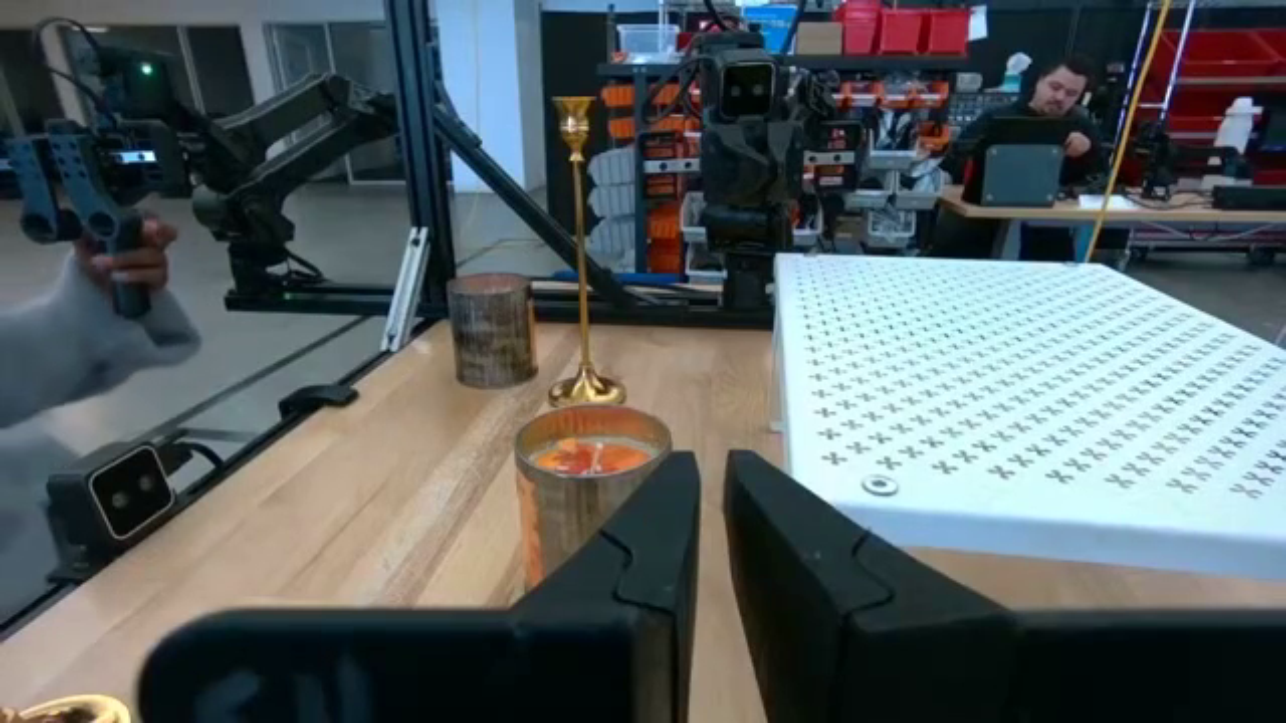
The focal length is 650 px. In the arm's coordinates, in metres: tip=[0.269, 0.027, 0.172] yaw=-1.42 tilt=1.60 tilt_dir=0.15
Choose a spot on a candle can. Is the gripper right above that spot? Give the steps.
Candle can: pixel (591, 448)
Going straight down, the gripper lands at: (701, 677)
Error right in the image ≈ -0.036 m
Error up in the image ≈ 0.180 m
Image right, in the arm's axes = (cos(yaw), sin(yaw)) = (cos(-1.42), sin(-1.42)) = (0.150, -0.989)
Image up, in the arm's axes = (-sin(yaw), cos(yaw)) = (0.989, 0.150)
Move = error right * image right + error up * image up = -0.036 * (0.150, -0.989) + 0.180 * (0.989, 0.150) = (0.173, 0.063) m
New position = tip + move = (0.269, 0.027) + (0.173, 0.063) = (0.442, 0.090) m
Distance to move = sqrt(0.173^2 + 0.063^2) = 0.184 m
Lined up (within 0.02 m)? 0.184 >= 0.02, so no
